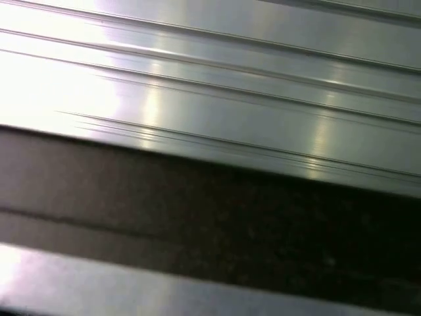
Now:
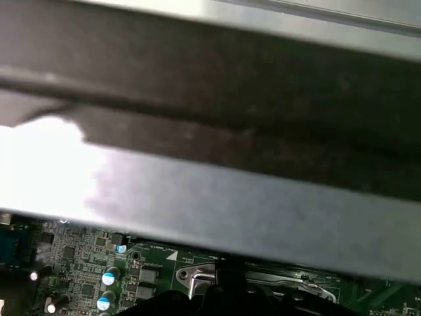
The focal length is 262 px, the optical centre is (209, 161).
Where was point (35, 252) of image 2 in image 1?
out of view
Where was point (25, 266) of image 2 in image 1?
out of view
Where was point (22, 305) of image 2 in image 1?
out of view
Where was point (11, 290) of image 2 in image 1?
out of view
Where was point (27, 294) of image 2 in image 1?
out of view
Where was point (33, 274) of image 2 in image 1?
out of view
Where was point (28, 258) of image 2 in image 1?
out of view
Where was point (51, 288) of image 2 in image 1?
out of view
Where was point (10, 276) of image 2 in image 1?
out of view
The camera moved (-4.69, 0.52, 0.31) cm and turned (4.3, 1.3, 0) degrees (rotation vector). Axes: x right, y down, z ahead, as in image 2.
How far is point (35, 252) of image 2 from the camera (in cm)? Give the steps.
Same point in image 1: out of view, so can't triangulate
Depth by eye ~ 16.6 cm
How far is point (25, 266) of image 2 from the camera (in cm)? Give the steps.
Same point in image 1: out of view, so can't triangulate
Depth by eye ~ 16.3 cm
